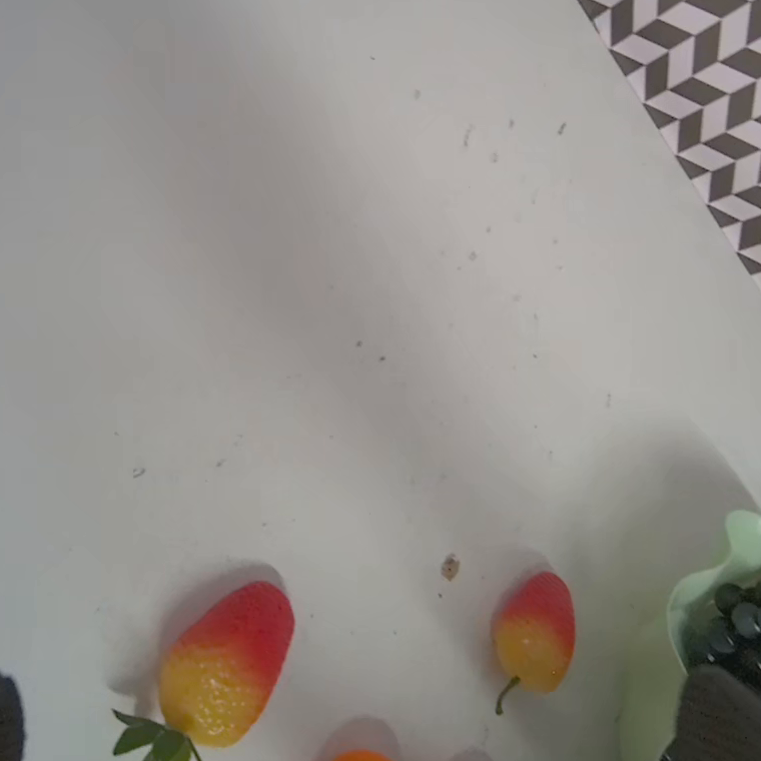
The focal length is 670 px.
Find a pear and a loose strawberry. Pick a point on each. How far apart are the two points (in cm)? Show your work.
Pear: at (536, 631), depth ≈ 32.1 cm
Loose strawberry: at (224, 662), depth ≈ 25.0 cm
Difference across the image ≈ 14.1 cm
Depth difference = 32.1 − 25.0 = 7.1 cm
Total distance = √(difference across the image² + depth difference²) = √(14.1² + 7.1²) = 15.8 cm
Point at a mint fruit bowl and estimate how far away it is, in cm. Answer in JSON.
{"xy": [754, 553], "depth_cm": 38.3}
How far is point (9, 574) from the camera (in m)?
0.238
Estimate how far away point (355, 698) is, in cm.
29.5
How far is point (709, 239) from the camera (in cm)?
52.3
